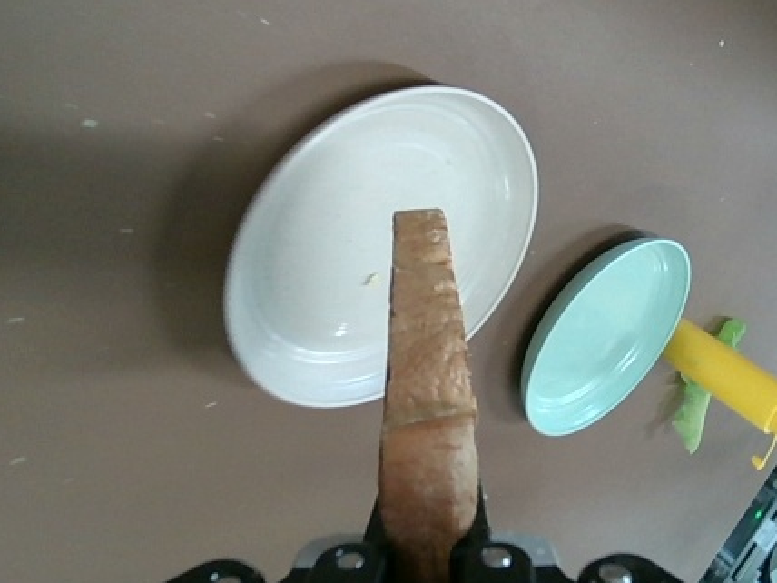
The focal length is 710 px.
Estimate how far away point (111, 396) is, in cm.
34.1
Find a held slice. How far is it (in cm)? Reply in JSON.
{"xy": [431, 413], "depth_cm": 12.9}
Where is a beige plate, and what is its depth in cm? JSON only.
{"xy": [325, 249], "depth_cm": 37.2}
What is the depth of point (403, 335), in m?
0.151
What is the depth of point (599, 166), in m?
0.510
